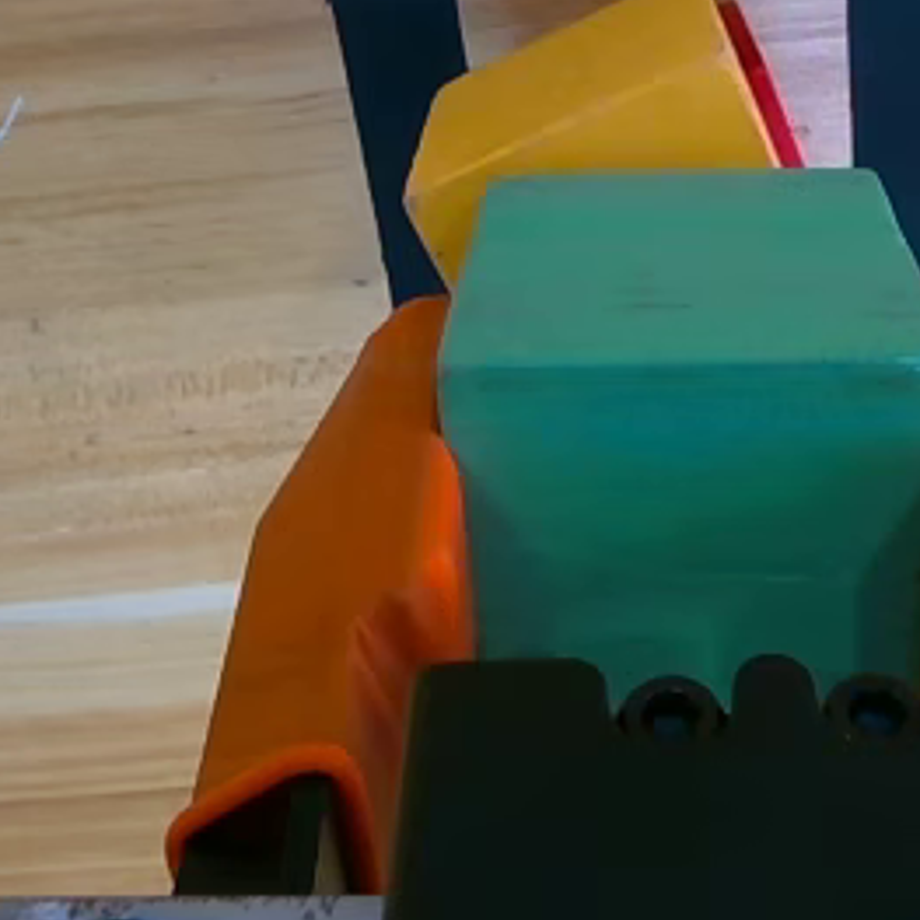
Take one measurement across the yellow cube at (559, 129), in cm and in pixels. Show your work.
Physical size ≈ 3.9 cm
Endpoints: (405, 186), (737, 65)
Size in pixels = √((737 - 405)² + (186 - 65)²) = 353 px
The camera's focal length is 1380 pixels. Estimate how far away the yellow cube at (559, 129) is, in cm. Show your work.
Distance = focal length × physical size / size in pixels = 1380 × 3.9 / 353 = 15.2 cm
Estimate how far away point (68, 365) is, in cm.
24.8
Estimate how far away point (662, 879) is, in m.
0.07
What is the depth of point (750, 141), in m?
0.15
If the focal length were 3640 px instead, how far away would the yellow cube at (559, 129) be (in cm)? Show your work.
Distance = focal length × physical size / size in pixels = 3640 × 3.9 / 353 = 40.2 cm
